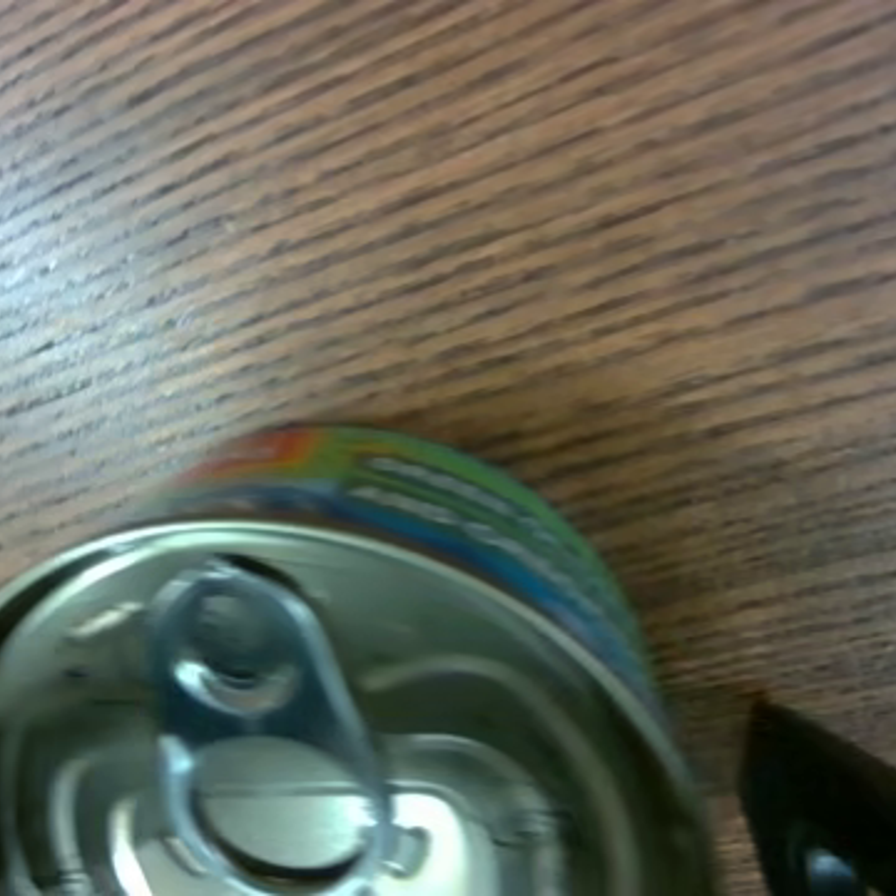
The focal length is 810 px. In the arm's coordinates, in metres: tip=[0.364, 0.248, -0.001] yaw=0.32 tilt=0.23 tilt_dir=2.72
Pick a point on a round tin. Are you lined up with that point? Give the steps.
Round tin: at (304, 695)
Going straight down, the gripper lands at: (364, 741)
Error right in the picture ≈ -0.001 m
Error up in the picture ≈ 0.019 m
Picture right, in the arm's axes = (cos(yaw), sin(yaw)) = (cos(0.32), sin(0.32)) = (0.949, 0.315)
Picture up, in the arm's axes = (-sin(yaw), cos(yaw)) = (-0.315, 0.949)
Move = error right · picture right + error up · picture up = -0.001 · (0.949, 0.315) + 0.019 · (-0.315, 0.949) = (-0.007, 0.018) m
New position = tip + move = (0.364, 0.248) + (-0.007, 0.018) = (0.357, 0.266) m
Length of the move = √((-0.007)² + 0.018²) = 0.019 m
Lined up (within 0.02 m)? 0.019 < 0.02, so yes
